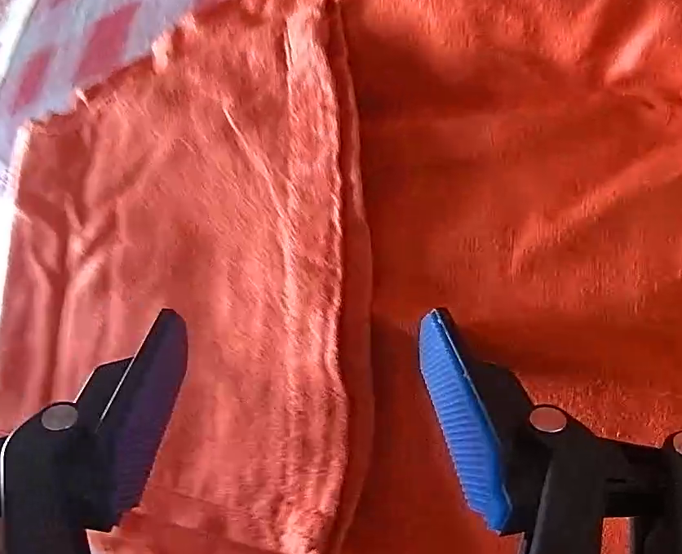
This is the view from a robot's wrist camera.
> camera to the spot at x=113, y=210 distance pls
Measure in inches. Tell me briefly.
The distance from the camera to the spot at x=113, y=210 is 8.2in.
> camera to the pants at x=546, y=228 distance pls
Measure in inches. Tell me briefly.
The distance from the camera to the pants at x=546, y=228 is 4.8in.
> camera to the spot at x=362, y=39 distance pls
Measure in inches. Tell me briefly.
The distance from the camera to the spot at x=362, y=39 is 5.6in.
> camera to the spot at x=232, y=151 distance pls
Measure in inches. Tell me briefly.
The distance from the camera to the spot at x=232, y=151 is 6.8in.
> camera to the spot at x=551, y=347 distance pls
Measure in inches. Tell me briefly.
The distance from the camera to the spot at x=551, y=347 is 4.6in.
